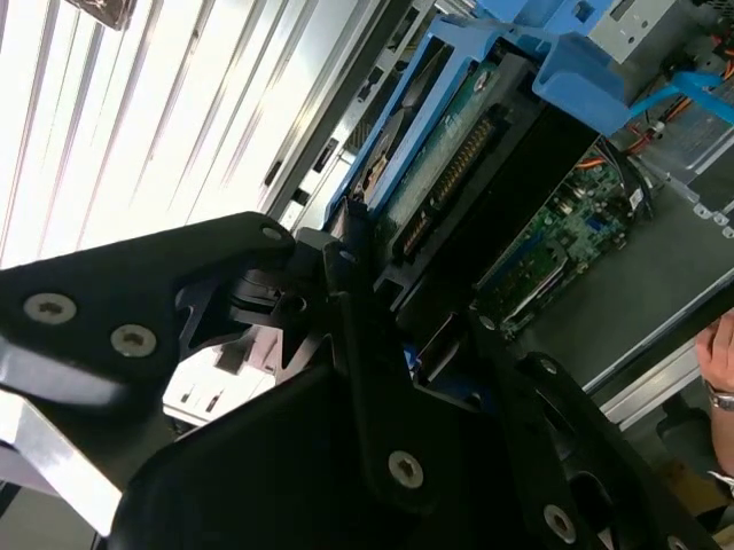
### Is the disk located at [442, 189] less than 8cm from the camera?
No.

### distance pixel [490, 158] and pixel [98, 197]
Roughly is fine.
53cm or so.

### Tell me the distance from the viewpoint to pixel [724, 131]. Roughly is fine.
About 33cm.

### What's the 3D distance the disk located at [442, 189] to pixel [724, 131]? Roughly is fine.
I get 34cm.

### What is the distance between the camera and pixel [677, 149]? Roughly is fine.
Maybe 37cm.

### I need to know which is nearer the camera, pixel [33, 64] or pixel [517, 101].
Pixel [517, 101] is closer to the camera.

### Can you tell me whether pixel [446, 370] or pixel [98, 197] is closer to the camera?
Pixel [446, 370] is closer.

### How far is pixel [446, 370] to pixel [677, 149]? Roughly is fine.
Best guess: 36cm.

